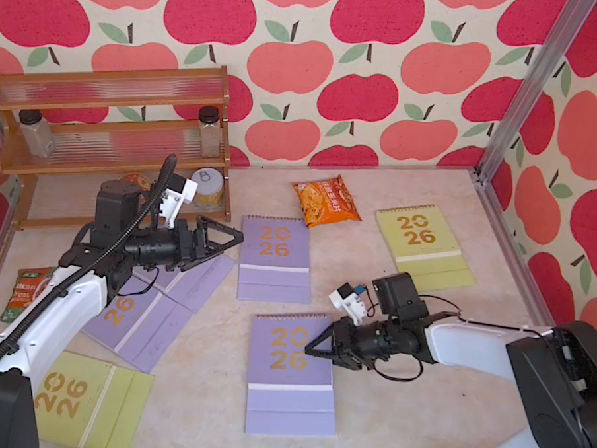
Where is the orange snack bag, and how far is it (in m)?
(324, 201), 1.107 m
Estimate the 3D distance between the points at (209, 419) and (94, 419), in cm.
19.8
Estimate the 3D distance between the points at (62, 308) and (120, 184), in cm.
21.6
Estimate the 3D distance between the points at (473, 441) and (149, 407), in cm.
56.2
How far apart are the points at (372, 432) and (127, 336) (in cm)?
47.6
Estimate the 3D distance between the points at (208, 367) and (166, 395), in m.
0.09
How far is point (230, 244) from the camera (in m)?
0.73
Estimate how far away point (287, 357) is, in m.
0.88
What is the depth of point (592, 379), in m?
0.51
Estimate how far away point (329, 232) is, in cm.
110.7
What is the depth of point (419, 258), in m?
1.05
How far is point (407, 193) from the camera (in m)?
1.18
